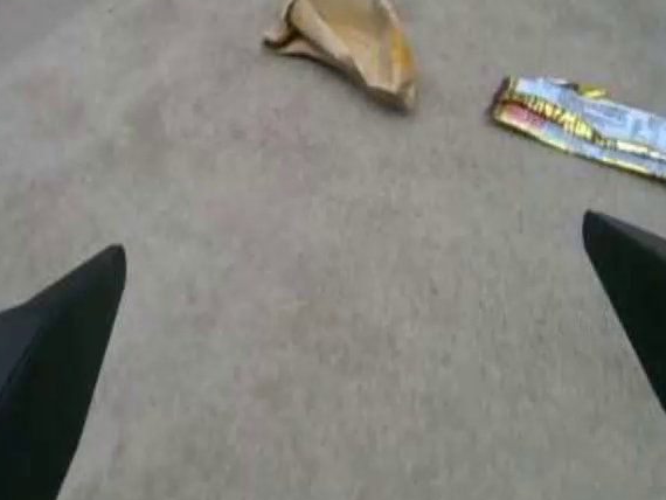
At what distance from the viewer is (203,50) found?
612 millimetres

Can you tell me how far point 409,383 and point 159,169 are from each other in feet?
0.830

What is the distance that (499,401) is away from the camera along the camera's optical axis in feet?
1.091

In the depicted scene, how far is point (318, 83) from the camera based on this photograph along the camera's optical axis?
0.561 meters

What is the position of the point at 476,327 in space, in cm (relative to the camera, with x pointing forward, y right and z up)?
(36.7, 8.9, -3.5)

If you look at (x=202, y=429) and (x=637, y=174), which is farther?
(x=637, y=174)

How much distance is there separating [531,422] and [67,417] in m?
0.274

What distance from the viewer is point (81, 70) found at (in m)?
0.583

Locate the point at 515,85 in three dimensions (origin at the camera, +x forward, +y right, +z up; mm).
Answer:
(530, 168, 114)

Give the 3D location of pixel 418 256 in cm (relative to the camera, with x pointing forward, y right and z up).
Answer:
(40.6, 5.9, -0.3)

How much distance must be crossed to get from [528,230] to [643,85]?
0.233 meters

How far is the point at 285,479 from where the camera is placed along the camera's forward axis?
11.90 inches

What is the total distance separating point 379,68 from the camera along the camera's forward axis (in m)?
0.521

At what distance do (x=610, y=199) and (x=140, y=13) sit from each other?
53.6 centimetres

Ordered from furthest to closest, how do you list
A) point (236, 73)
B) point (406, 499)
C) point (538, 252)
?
point (236, 73) → point (538, 252) → point (406, 499)

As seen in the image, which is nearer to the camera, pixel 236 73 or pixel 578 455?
pixel 578 455

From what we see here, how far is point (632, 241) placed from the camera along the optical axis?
0.112 m

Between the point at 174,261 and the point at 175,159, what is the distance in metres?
0.103

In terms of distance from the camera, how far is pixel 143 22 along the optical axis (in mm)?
658

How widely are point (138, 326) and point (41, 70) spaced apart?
0.336 m

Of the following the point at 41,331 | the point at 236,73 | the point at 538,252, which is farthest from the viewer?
the point at 236,73

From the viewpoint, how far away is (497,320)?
1.212 feet
